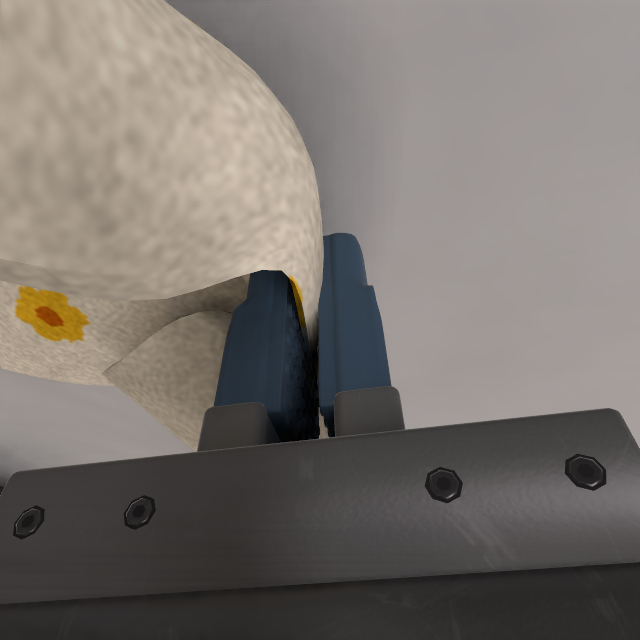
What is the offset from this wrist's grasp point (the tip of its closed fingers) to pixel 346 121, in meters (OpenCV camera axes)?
(0.010, -0.060, 0.024)

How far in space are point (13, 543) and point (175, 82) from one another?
76 mm

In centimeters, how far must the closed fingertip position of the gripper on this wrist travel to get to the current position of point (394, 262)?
8.5

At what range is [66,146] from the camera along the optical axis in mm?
64

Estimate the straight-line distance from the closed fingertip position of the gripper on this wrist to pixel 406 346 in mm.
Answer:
140

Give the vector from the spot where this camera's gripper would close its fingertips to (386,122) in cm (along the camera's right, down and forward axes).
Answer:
(2.3, -5.8, 2.2)

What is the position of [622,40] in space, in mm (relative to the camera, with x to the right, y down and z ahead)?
(82, -75, 122)

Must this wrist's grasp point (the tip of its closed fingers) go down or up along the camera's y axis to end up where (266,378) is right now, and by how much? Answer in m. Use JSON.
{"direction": "down", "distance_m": 0.020}

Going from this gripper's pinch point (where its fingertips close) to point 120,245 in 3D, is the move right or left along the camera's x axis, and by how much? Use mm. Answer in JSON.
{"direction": "left", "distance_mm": 31}

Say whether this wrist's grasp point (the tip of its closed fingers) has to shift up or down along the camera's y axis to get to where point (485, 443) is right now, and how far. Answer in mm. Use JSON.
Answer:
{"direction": "down", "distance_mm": 26}

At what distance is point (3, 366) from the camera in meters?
0.247

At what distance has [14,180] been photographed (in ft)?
0.202

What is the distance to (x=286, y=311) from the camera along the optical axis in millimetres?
100

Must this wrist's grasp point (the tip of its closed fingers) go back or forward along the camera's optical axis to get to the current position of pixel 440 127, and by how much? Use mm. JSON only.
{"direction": "forward", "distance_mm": 20}

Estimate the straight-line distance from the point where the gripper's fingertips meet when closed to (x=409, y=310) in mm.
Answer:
112

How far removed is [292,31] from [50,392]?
42.0cm

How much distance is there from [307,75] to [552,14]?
70mm

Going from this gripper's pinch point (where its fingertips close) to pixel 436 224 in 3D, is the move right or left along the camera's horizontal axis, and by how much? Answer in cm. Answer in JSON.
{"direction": "right", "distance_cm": 4.8}

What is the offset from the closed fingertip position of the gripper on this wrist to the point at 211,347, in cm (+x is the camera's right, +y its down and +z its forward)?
(-4.0, 1.9, 3.9)

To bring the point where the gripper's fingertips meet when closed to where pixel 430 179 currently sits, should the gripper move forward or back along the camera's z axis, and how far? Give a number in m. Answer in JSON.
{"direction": "forward", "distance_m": 0.037}
